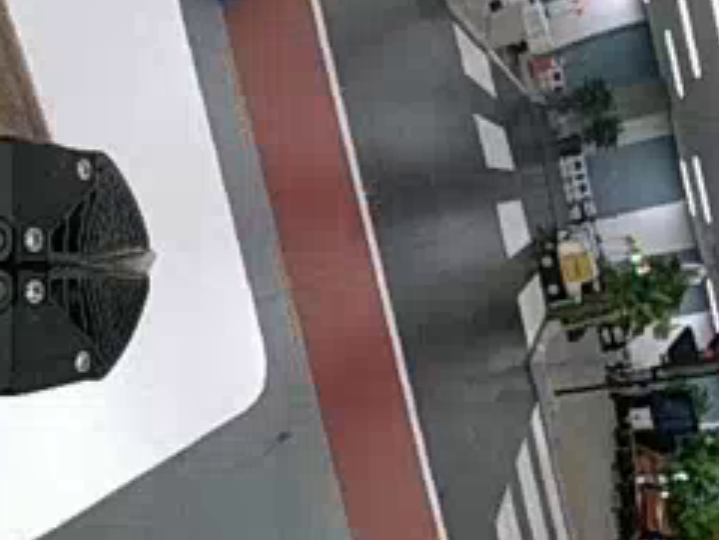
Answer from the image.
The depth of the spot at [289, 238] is 2.34 meters.
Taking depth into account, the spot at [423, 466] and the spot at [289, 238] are 1.42 meters apart.
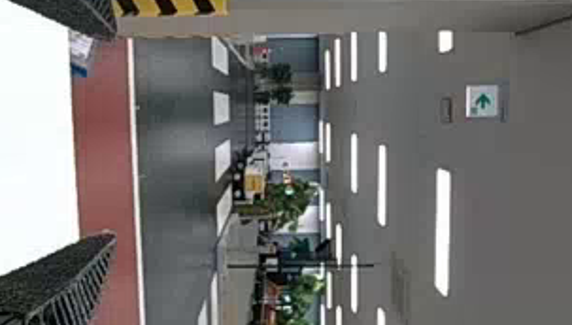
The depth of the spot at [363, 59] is 7.99 meters.
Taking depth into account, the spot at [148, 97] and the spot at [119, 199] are 0.99 meters apart.
